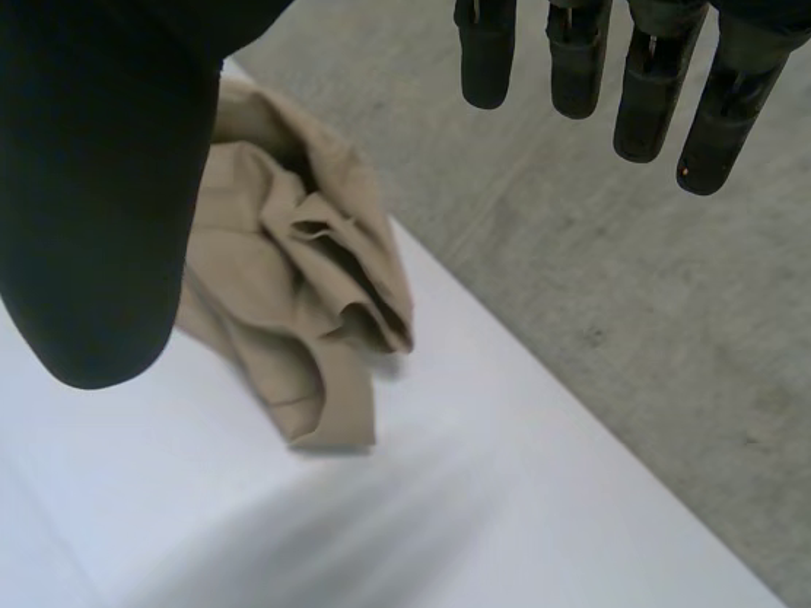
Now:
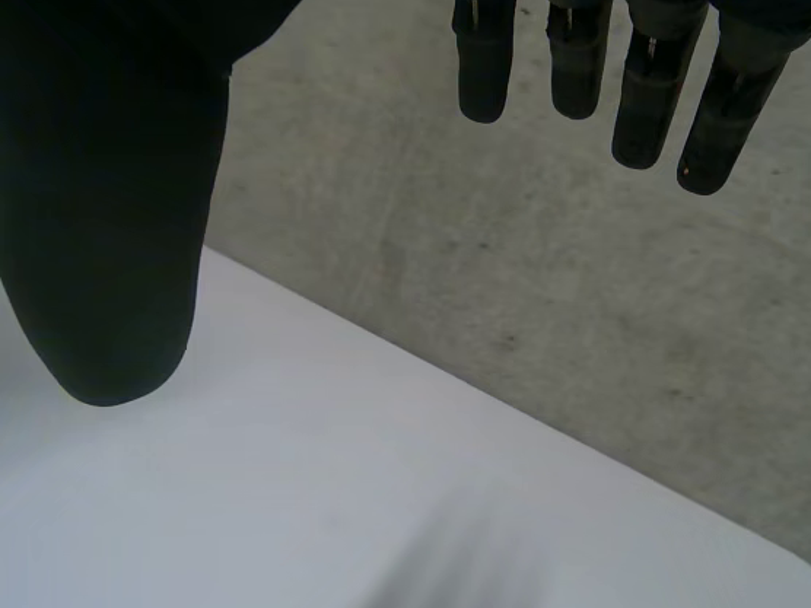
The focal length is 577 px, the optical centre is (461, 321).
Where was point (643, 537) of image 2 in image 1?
[674, 573]
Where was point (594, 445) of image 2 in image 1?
[648, 464]
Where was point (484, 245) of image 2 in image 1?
[603, 232]
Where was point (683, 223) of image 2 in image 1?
out of view
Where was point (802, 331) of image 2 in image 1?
out of view
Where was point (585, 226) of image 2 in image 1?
[715, 243]
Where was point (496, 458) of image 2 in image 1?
[550, 447]
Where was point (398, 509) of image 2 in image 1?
[446, 467]
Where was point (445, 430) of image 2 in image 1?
[508, 404]
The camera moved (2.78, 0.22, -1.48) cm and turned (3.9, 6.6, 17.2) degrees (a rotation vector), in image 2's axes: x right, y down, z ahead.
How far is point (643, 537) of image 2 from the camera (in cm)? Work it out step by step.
In image 1: (674, 573)
Lens distortion: small
Without the rotation = (674, 573) rotated by (-3.9, -6.6, -17.2) degrees = (676, 544)
Parallax in x = 676 - 643 = 33 px
Pixels from centre = 676 - 461 = 215 px
Depth = (focal length × move right - pixels from centre × move ahead) / parallax = (577 × 2.78 - 215 × (-1.48)) / 33 = (1604.06 - (-318.2)) / 33 = 1922.26 / 33 = 58.3 cm
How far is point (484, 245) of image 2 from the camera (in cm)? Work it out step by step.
In image 1: (603, 232)
Lens distortion: small
Without the rotation = (603, 232) rotated by (-3.9, -6.6, -17.2) degrees = (508, 246)
Parallax in x = 508 - 484 = 24 px
Pixels from centre = 508 - 461 = 47 px
Depth = (focal length × move right - pixels from centre × move ahead) / parallax = (577 × 2.78 - 47 × (-1.48)) / 24 = (1604.06 - (-69.56)) / 24 = 1673.62 / 24 = 69.7 cm
